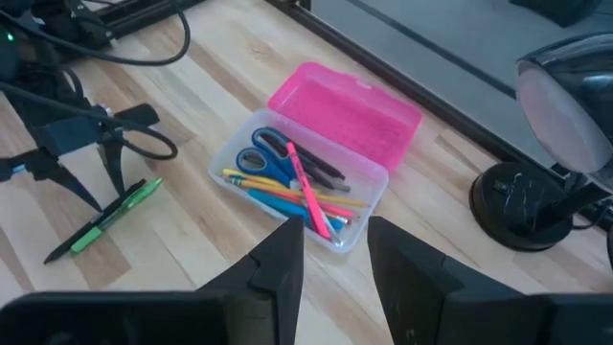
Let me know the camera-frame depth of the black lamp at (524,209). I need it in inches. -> 16.2
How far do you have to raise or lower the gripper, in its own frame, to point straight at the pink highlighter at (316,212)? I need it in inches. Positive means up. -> -5.0
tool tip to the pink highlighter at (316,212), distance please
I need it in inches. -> 11.3
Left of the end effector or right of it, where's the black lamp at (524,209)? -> right
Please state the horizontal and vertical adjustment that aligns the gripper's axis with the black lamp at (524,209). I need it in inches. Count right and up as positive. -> [10.9, -5.2]
